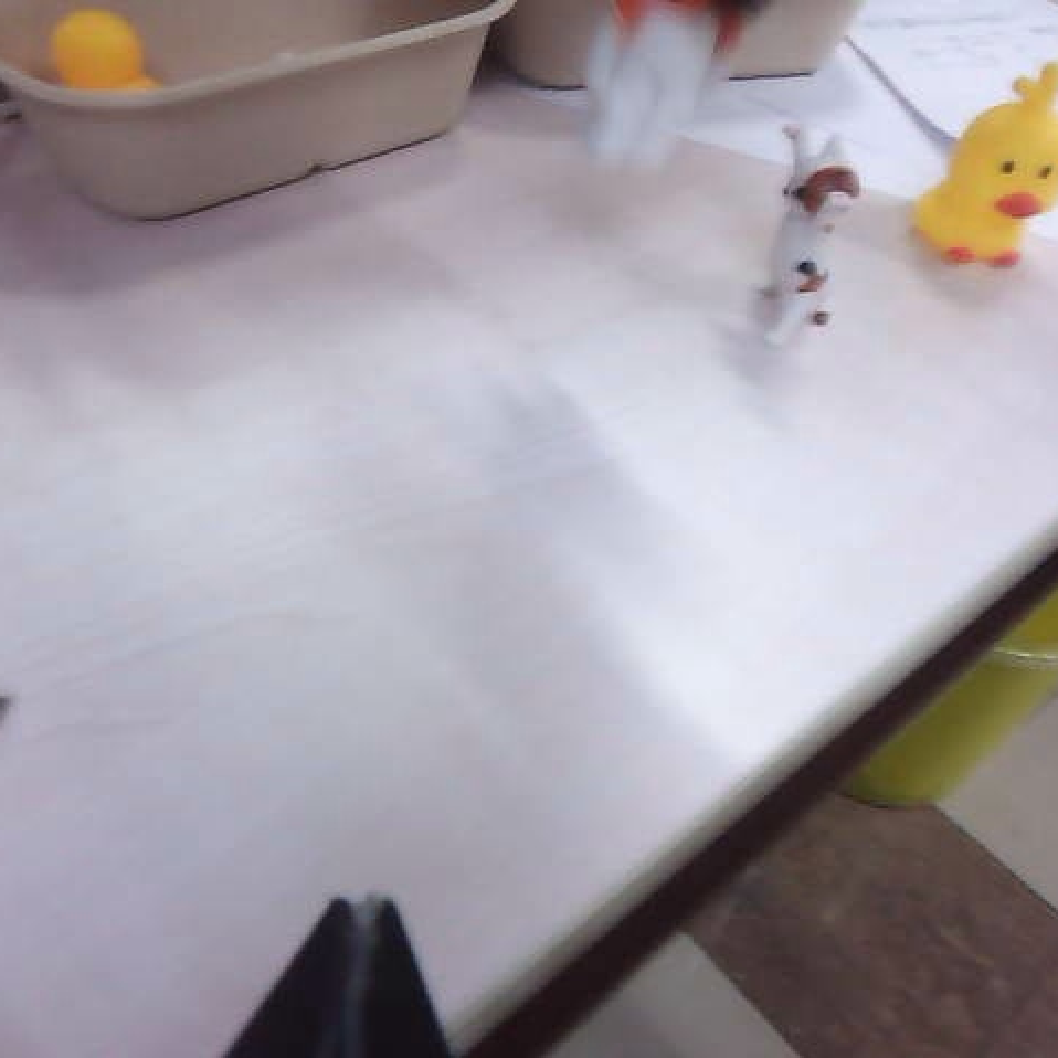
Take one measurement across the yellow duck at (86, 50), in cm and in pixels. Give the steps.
Real size ≈ 2.9 cm
Edges: (49, 50), (142, 50)
Size in pixels = 142 - 49 = 93 px
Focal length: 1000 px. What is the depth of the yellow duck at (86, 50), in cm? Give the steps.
Distance from the camera = focal length · real size / size in pixels = 1000 · 2.9 / 93 = 31.2 cm
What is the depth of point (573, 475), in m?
0.264
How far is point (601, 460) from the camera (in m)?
0.268
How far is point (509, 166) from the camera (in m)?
0.372
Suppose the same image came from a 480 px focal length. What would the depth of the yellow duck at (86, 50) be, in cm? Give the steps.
Distance from the camera = focal length · real size / size in pixels = 480 · 2.9 / 93 = 15.0 cm
